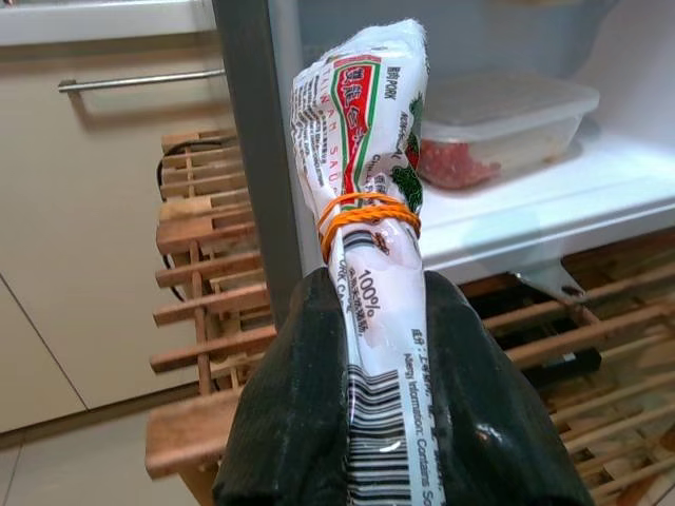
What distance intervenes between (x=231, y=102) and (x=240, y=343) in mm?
158

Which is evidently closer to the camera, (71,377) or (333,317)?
(333,317)

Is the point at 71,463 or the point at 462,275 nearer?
the point at 462,275

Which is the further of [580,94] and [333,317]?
[580,94]

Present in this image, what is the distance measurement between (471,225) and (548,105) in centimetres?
13.7

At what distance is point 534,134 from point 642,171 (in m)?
0.10

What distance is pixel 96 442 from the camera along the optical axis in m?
0.90

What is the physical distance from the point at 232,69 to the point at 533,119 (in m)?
0.27

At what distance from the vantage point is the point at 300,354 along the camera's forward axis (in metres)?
0.06

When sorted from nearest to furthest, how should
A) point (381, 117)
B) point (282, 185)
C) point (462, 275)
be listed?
point (381, 117) < point (282, 185) < point (462, 275)

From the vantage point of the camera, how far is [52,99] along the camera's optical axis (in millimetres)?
549

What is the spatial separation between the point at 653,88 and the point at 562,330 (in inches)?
10.52

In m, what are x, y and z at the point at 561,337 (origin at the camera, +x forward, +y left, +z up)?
(0.280, -0.144, -0.053)

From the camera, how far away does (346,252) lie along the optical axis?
8.1 centimetres

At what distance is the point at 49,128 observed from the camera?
56.8 centimetres

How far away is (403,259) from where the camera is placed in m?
0.08

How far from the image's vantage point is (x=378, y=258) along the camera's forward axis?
3.07 inches

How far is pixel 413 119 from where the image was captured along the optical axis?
0.10 meters

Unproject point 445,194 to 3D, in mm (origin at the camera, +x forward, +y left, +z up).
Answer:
(351, -85, 50)

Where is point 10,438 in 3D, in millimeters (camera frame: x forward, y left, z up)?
(920, 715, -390)

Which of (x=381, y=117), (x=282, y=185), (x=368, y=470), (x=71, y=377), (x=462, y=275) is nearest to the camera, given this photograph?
(x=368, y=470)

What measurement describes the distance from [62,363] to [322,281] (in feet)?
3.07

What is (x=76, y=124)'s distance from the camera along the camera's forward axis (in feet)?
1.88
